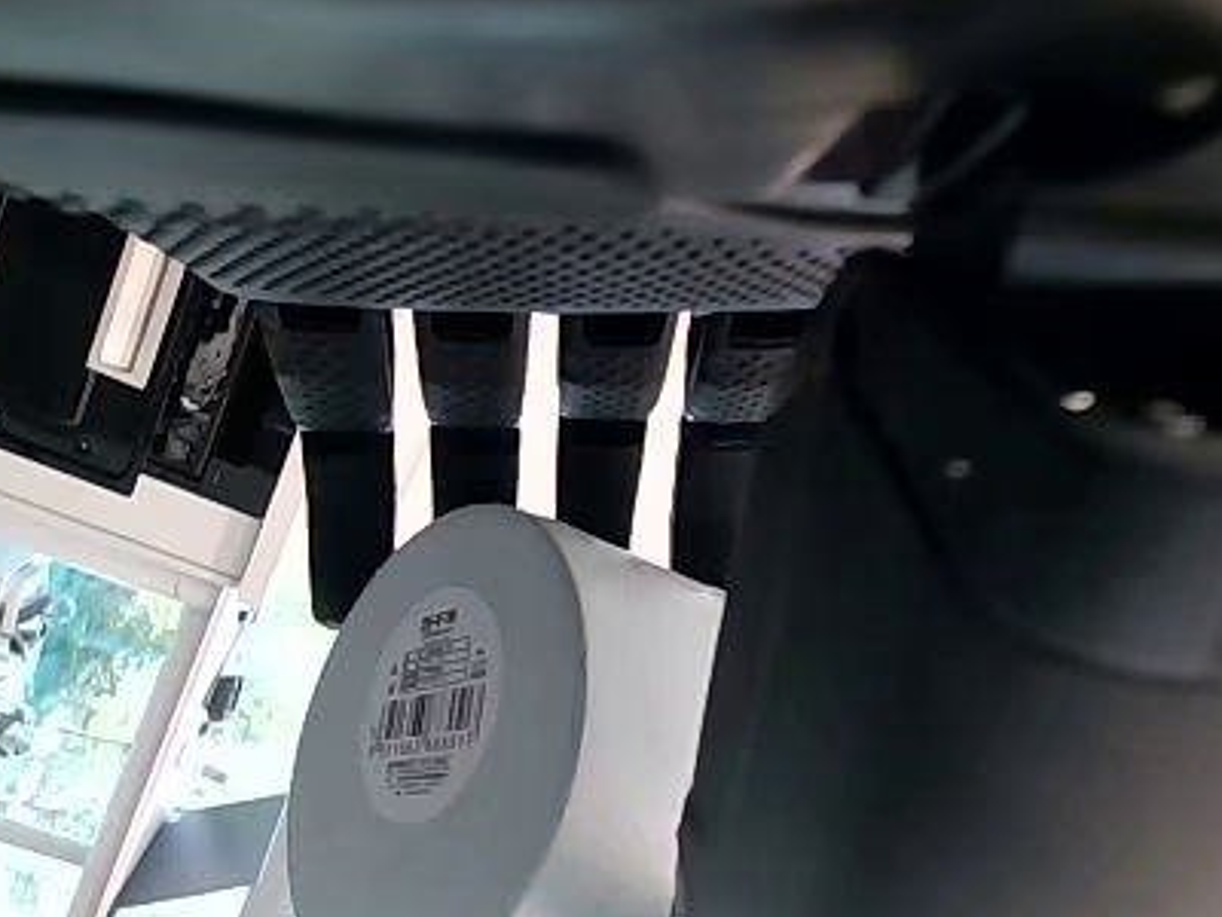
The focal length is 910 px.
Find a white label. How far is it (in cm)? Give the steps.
Pixel: (441, 673)
Opposite edges: (405, 820), (462, 592)
Size in pixels = sqrt((462 - 405)**2 + (820 - 592)**2) = 235 px
True size ~ 2.9 cm
Depth = focal length * true size / size in pixels = 910 * 2.9 / 235 = 11.2 cm
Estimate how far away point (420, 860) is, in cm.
10.4
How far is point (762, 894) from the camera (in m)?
0.061
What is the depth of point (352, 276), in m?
0.098
